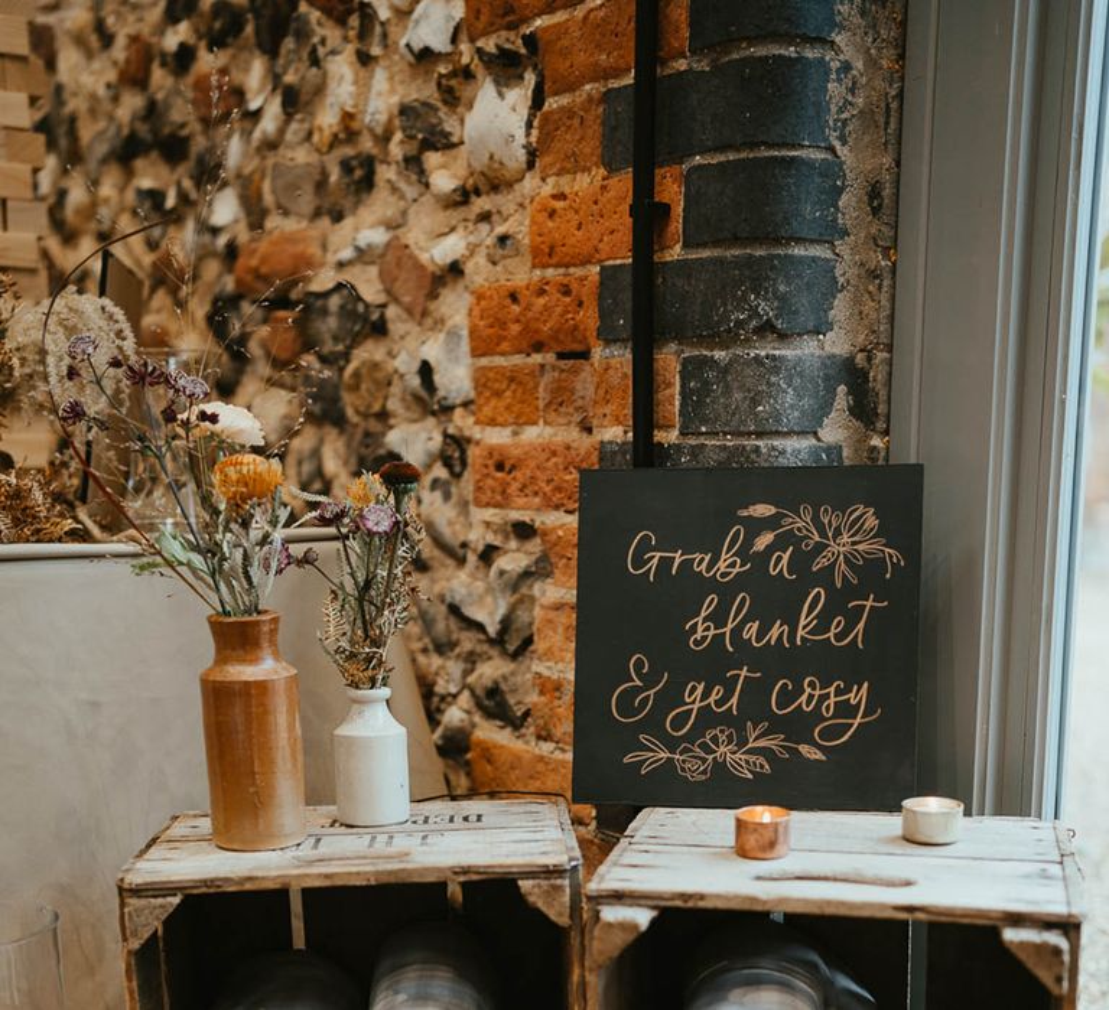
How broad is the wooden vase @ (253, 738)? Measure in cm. Just about 6.9 cm.
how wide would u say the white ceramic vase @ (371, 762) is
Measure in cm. It's about 5.4 cm across.
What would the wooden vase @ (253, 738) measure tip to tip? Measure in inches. Best guess, 6.5 in.
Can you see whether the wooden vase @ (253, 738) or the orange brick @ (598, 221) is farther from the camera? My answer is the orange brick.
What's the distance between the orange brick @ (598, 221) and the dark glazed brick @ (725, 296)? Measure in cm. Somewhere around 14.8 cm.
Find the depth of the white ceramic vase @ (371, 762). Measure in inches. Its depth is about 49.4 in.
